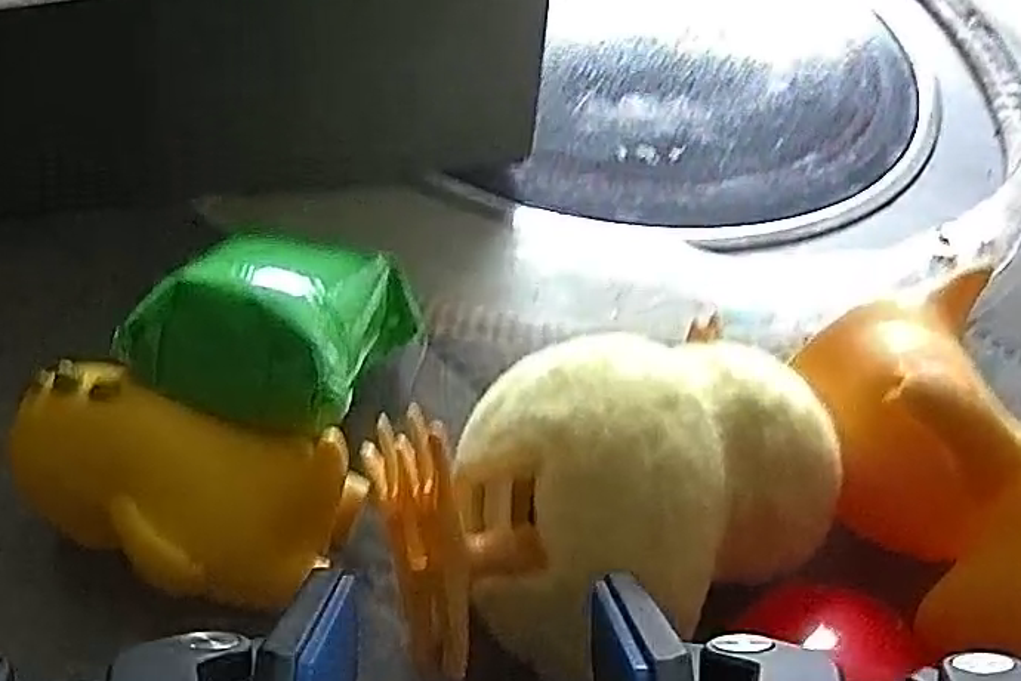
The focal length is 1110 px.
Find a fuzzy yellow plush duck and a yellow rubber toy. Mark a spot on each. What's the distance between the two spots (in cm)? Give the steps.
Fuzzy yellow plush duck: pixel (616, 474), depth ≈ 17.7 cm
Yellow rubber toy: pixel (173, 490), depth ≈ 18.9 cm
Difference across the image ≈ 7.6 cm
Depth difference = 18.9 − 17.7 = 1.2 cm
Total distance = √(difference across the image² + depth difference²) = √(7.6² + 1.2²) = 7.7 cm
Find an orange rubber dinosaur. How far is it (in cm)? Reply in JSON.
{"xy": [984, 520], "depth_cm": 19.1}
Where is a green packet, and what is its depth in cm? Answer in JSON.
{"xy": [259, 332], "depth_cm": 19.4}
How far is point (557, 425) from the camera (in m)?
0.181
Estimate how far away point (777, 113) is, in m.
0.347
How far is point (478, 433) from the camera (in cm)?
19.3
